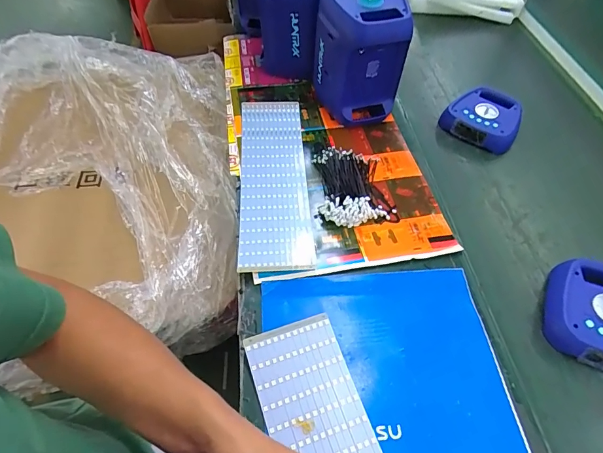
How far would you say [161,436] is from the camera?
12.03 inches

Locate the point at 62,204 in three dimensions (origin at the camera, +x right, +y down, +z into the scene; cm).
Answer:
(-73.1, -6.7, 120.5)

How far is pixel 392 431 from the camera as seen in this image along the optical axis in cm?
52.1

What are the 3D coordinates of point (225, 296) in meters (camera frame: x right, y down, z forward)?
(-0.195, 0.180, 1.006)

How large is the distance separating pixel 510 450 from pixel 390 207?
41.2cm

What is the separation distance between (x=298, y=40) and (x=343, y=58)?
171 mm

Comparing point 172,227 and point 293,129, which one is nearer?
point 293,129

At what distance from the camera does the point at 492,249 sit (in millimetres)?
695

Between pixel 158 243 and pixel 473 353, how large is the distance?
0.830m

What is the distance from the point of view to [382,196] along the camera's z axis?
75.5 centimetres

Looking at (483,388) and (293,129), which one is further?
(293,129)

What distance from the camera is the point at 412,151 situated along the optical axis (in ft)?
2.779

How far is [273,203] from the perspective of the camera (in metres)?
0.745

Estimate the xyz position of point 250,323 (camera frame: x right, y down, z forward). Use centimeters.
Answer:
(-7.9, 14.9, 60.8)

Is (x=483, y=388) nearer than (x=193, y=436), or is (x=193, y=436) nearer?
(x=193, y=436)

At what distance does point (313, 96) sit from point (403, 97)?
8.14 inches

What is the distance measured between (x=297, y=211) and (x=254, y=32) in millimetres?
570

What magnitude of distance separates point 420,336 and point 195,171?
86.8cm

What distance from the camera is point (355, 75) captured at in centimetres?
76.0

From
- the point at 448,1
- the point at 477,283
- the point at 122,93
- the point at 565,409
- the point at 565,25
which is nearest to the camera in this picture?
the point at 565,409

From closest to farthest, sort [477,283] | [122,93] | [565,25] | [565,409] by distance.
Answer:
[565,409] < [477,283] < [122,93] < [565,25]

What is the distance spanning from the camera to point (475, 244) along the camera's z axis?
702 mm

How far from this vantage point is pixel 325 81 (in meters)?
0.809
